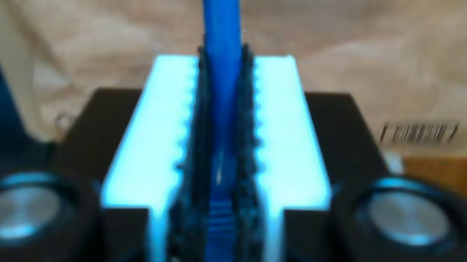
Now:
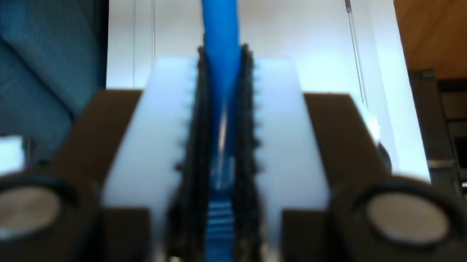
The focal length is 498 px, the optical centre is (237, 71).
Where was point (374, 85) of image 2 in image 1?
out of view
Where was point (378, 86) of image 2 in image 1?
out of view
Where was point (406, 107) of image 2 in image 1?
out of view
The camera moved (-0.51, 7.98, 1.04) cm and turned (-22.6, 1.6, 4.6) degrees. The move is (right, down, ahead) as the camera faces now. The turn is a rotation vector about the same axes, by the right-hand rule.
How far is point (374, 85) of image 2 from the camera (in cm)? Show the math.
In image 1: out of view, so can't triangulate
Depth ≈ 153.6 cm
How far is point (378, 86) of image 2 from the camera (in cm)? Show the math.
In image 1: out of view, so can't triangulate
Depth ≈ 153.6 cm
